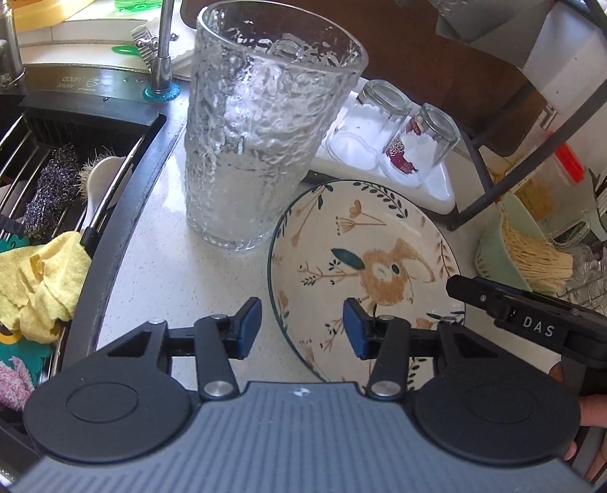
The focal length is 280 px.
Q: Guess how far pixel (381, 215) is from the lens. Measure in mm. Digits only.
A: 262
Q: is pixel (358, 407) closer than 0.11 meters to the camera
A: Yep
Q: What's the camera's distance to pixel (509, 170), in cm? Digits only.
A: 38.8
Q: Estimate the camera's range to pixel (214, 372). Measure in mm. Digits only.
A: 66
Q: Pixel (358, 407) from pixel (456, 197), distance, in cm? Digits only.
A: 36.4
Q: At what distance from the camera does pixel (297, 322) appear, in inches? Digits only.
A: 7.6
